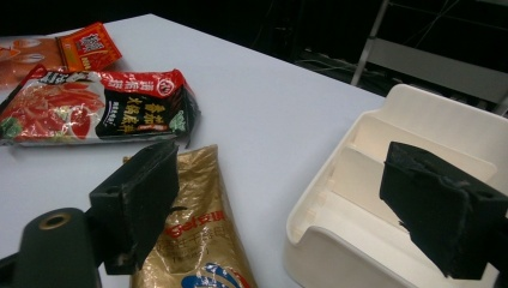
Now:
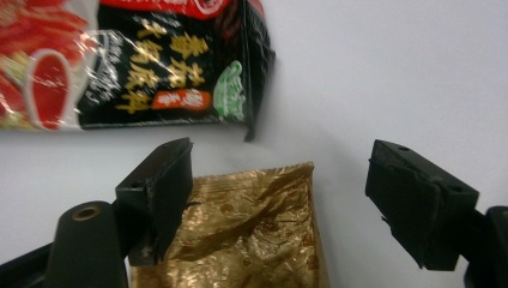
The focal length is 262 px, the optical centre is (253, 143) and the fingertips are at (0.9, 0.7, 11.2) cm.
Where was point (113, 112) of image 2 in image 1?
[116, 131]
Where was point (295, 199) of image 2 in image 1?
[209, 162]
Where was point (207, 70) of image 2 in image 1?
[165, 117]
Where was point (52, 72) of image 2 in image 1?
[81, 115]
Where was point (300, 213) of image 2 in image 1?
[210, 167]
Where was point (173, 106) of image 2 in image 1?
[147, 128]
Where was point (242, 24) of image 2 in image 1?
[183, 97]
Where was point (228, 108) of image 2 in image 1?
[176, 126]
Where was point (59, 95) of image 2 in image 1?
[86, 125]
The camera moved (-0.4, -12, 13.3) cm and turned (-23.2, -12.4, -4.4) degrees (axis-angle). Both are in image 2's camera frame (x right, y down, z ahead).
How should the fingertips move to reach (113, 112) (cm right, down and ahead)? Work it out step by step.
Match in image 1: (116, 131)
Lens distortion: small
Corrected for the turn = (116, 131) rotated by (23.2, 12.4, 4.4) degrees = (177, 13)
Disparity in y = 13 - 112 = -99 px
Pixels from centre = 13 - 143 = -130 px
Depth = (focal length * move down - pixels from centre * move ahead) / disparity = (262 * (-12) - (-130) * 13.3) / (-99) = (-3144 - (-1729)) / (-99) = -1415 / (-99) = 14.3 cm
Right of the camera = (x - centre x) * depth / focal length = (113 - 253) * 14.3 / 262 = -7.6 cm
Down from the camera = (y - centre y) * depth / focal length = (112 - 143) * 14.3 / 262 = -1.7 cm
Offset = (right, down, depth) - fingertips = (-7.6, -1.7, 14.3) - (0.9, 0.7, 11.2) = (-8.5, -2.4, 3.1) cm
Would the fingertips close on that exact spot? no
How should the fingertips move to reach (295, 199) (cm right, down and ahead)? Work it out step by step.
Match in image 1: (209, 162)
Lens distortion: small
Corrected for the turn = (209, 162) rotated by (23.2, 12.4, 4.4) degrees = (269, 51)
Disparity in y = 51 - 199 = -148 px
Pixels from centre = 51 - 143 = -92 px
Depth = (focal length * move down - pixels from centre * move ahead) / disparity = (262 * (-12) - (-92) * 13.3) / (-148) = (-3144 - (-1223.6)) / (-148) = -1920.4 / (-148) = 13.0 cm
Right of the camera = (x - centre x) * depth / focal length = (295 - 253) * 13.0 / 262 = 2.1 cm
Down from the camera = (y - centre y) * depth / focal length = (199 - 143) * 13.0 / 262 = 2.8 cm
Offset = (right, down, depth) - fingertips = (2.1, 2.8, 13.0) - (0.9, 0.7, 11.2) = (1.2, 2.1, 1.8) cm
Would the fingertips close on that exact spot? no
